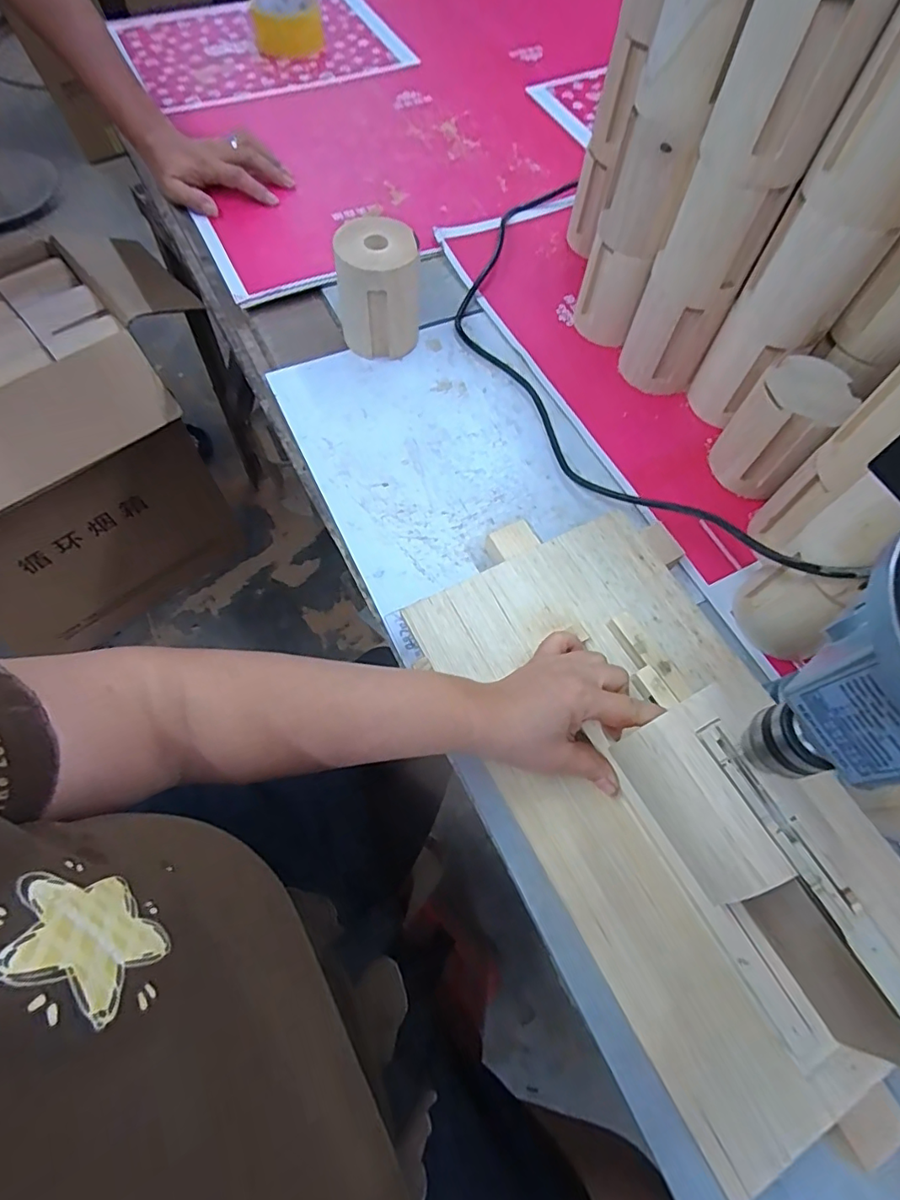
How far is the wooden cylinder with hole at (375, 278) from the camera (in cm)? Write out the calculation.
Edges: (375, 215), (375, 359)
Actual size ≈ 14.4 cm
Size in pixels = 359 − 215 = 144 px
Focal length ≈ 550 px
Depth = focal length × actual size ÷ size in pixels = 550 × 14.4 ÷ 144 = 55.0 cm
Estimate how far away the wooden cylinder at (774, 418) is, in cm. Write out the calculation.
Edges: (718, 483), (835, 366)
Actual size ≈ 14.8 cm
Size in pixels = √((835 − 718)² + (483 − 366)²) = 165 px
Depth = focal length × actual size ÷ size in pixels = 550 × 14.8 ÷ 165 = 49.3 cm
